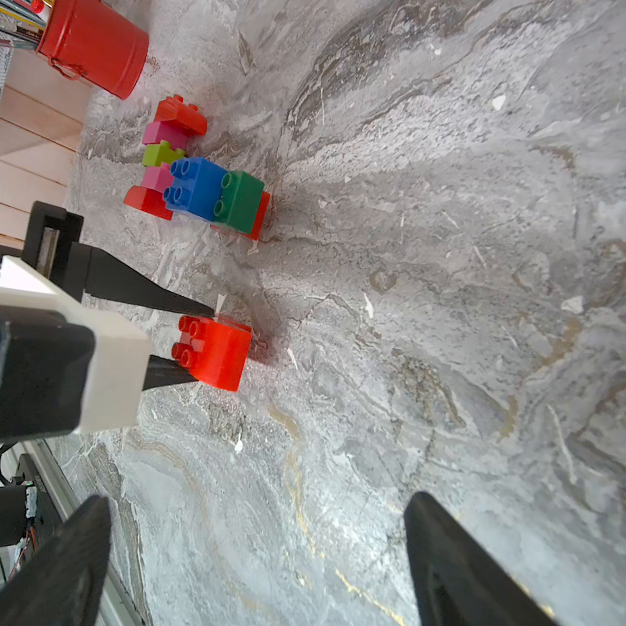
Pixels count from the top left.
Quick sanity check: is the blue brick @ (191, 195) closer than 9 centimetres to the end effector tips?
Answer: no
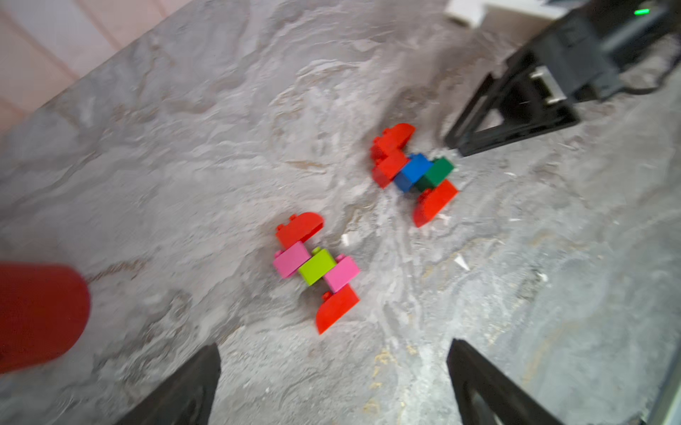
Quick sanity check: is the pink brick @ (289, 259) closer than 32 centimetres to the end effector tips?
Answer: yes
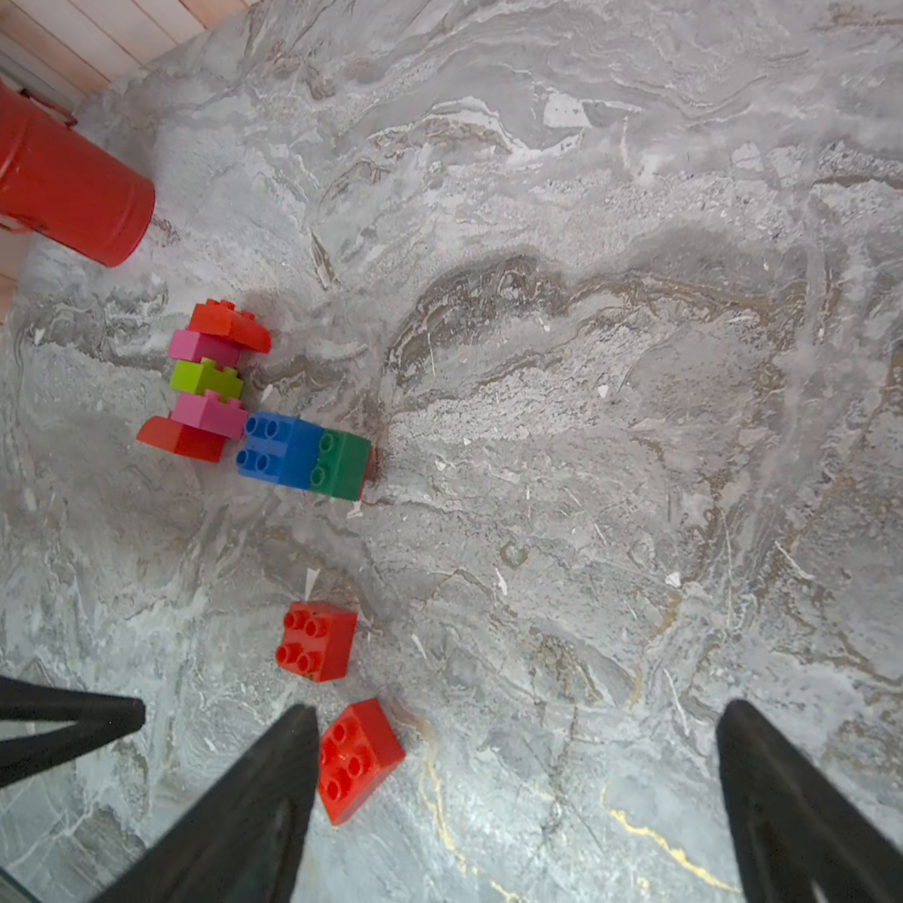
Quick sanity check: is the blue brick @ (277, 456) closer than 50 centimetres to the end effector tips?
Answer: yes
